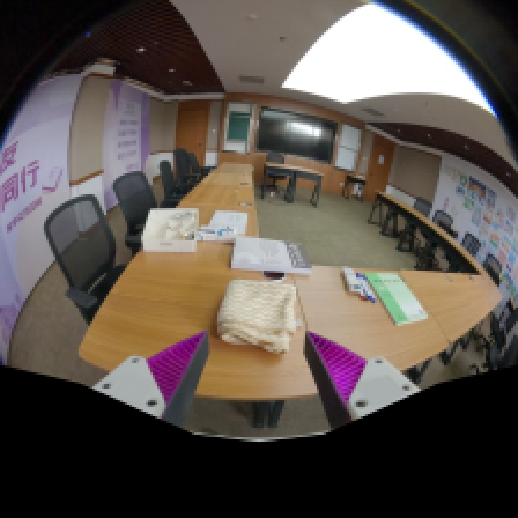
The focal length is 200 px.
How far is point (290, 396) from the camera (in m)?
0.342
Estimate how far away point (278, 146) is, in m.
5.239
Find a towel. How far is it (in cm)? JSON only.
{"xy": [250, 311], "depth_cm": 46.5}
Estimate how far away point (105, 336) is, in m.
0.366
